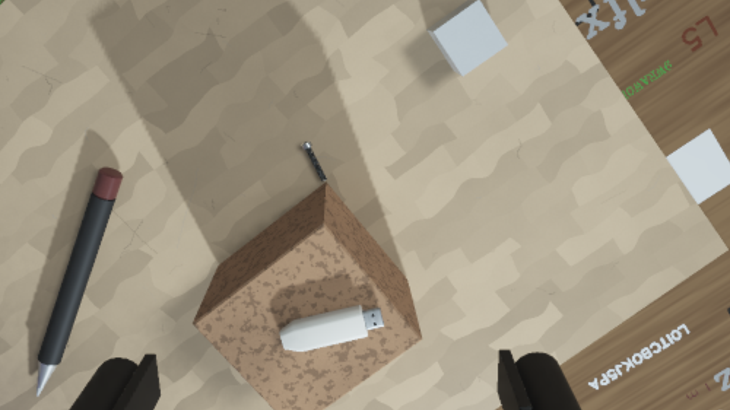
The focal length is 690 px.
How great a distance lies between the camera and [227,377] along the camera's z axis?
0.350 metres

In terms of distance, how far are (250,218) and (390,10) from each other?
11.5 centimetres

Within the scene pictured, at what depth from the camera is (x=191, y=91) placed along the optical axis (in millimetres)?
309

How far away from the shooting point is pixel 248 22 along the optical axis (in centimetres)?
30.1

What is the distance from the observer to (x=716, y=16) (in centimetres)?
30.9

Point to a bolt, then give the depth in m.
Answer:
(314, 159), 0.316 m

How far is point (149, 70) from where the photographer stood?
0.305m

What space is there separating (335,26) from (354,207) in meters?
0.083

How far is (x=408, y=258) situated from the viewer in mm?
335

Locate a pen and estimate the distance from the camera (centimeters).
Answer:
[78, 272], 31.9 centimeters

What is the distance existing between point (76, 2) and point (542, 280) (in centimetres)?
24.9

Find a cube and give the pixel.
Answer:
(467, 37)

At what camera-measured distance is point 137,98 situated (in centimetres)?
30.9

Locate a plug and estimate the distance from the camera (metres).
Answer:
(330, 329), 0.266 metres

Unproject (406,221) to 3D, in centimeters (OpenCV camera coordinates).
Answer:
(2.0, 0.8, 33.0)

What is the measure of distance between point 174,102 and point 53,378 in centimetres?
15.5

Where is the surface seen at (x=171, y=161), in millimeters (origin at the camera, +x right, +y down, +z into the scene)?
(-89, -20, 317)

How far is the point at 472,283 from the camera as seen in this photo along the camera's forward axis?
34.0 centimetres

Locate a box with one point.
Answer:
(304,283)
